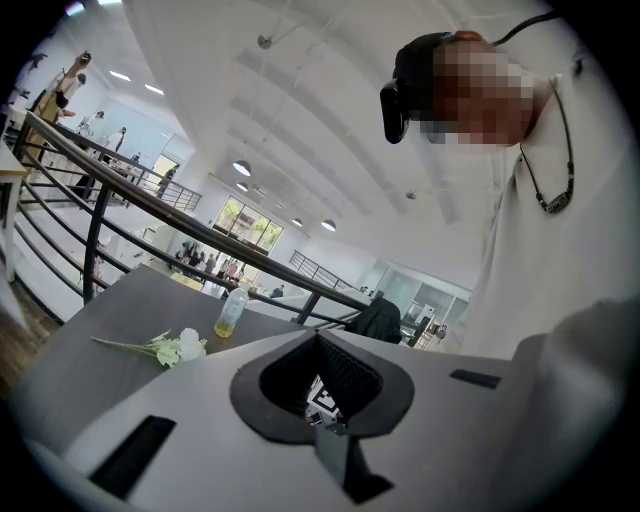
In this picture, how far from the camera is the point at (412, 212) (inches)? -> 149.7 in.
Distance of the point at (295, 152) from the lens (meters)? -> 3.856 m.
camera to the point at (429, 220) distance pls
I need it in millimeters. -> 3560 mm.
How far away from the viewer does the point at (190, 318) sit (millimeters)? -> 421 mm.
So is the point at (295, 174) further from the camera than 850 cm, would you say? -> No.
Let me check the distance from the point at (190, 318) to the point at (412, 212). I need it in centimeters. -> 486.5 cm.
